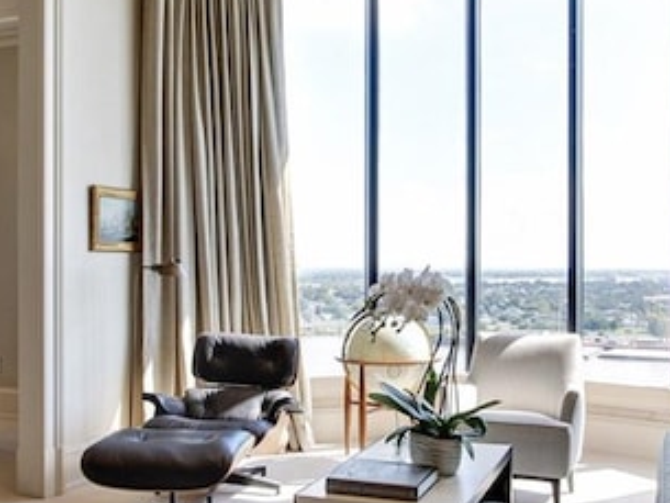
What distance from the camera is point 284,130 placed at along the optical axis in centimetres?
490

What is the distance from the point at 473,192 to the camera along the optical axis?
4937 millimetres

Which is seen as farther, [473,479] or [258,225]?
[258,225]

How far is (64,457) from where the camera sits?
12.9 feet

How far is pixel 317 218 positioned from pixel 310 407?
128cm

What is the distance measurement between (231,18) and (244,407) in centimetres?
245

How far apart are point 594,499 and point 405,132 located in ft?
8.63

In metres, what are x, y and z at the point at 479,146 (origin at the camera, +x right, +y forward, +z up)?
(0.97, 4.95, 0.70)

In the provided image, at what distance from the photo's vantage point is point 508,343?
13.1ft

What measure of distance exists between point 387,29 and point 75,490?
3.44 m

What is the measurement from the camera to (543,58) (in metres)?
4.80

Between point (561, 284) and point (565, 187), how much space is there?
62 centimetres

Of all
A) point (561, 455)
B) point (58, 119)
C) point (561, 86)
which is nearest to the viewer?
point (561, 455)

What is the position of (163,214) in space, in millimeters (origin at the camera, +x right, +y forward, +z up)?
(-1023, 4606, 224)

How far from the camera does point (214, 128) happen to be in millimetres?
4779

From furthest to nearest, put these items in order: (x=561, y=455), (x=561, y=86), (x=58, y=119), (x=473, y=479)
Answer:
(x=561, y=86), (x=58, y=119), (x=561, y=455), (x=473, y=479)

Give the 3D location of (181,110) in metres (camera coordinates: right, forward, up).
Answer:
(-0.92, 4.63, 0.85)

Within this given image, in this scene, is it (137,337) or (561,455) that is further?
(137,337)

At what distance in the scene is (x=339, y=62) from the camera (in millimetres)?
5206

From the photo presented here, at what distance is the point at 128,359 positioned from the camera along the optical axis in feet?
14.9

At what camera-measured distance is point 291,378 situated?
408 centimetres

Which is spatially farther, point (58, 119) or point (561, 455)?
point (58, 119)

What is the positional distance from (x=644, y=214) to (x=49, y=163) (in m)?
3.40
